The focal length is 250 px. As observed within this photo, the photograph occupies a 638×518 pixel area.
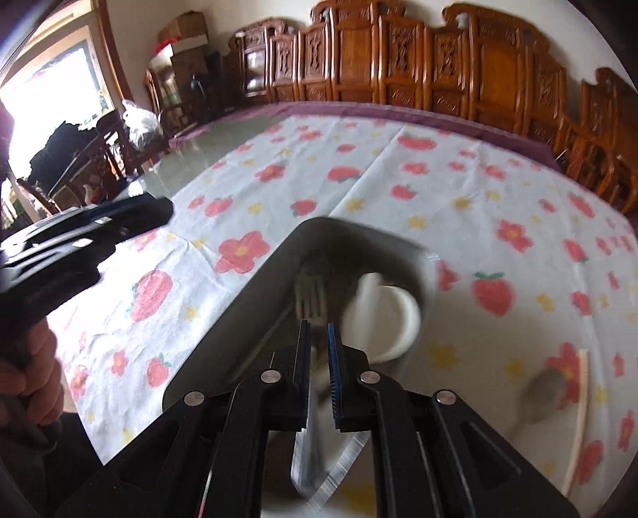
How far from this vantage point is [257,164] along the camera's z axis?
428 mm

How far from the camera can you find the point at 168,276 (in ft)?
0.904

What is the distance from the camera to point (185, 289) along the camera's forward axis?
25.8 cm

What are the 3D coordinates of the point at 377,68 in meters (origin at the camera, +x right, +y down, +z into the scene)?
(0.293, -0.974, 0.869)

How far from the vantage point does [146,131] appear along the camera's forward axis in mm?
1211

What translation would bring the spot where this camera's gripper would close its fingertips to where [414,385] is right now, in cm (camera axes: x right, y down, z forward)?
(7.3, 5.2, 3.3)

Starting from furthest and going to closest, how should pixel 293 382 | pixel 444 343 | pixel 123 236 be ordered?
pixel 444 343 → pixel 123 236 → pixel 293 382

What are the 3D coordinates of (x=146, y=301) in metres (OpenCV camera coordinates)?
(-0.216, 0.041, 0.255)

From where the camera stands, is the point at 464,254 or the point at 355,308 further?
the point at 464,254

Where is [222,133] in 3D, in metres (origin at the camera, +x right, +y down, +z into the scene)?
(-0.302, -0.432, 0.653)

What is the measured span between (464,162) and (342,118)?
13.46 inches

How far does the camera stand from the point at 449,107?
0.817 metres

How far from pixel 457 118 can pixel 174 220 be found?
1.135m

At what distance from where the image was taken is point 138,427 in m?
0.154

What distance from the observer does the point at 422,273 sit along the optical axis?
0.581 ft

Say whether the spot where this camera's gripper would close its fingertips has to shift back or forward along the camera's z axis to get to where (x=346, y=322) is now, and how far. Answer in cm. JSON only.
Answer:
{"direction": "forward", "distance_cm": 5.8}

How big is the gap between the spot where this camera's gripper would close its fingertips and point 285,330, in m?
0.087

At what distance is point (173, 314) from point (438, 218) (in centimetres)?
33.0

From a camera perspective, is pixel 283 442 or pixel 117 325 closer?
pixel 283 442

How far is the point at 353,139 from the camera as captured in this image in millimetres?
445

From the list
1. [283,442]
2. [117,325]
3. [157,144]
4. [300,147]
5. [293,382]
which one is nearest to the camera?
[293,382]

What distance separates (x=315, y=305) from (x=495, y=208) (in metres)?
0.280

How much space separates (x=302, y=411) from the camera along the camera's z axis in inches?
2.62

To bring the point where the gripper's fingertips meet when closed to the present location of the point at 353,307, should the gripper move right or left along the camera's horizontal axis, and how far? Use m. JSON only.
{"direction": "right", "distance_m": 0.027}

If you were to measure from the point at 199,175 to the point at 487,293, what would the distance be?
54.0 cm

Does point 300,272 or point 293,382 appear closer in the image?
point 293,382

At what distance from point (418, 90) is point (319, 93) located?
1.810 feet
